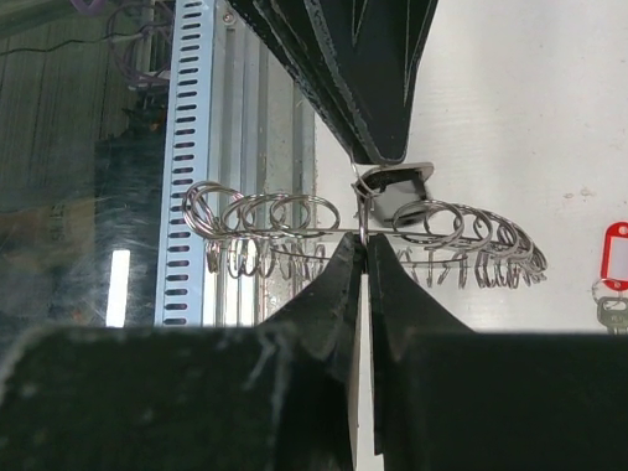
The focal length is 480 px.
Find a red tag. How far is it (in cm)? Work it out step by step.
Position in the image: (623, 239)
Opposite edges: (616, 290), (624, 223)
Apparent size = √((624 − 616)² + (290 − 223)²) = 67 px
Real size ≈ 4.9 cm
Depth = focal length × real size / apparent size = 480 × 4.9 / 67 = 35.1 cm
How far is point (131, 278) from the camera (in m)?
0.380
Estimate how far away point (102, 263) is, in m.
0.387
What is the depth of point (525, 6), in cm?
39.4
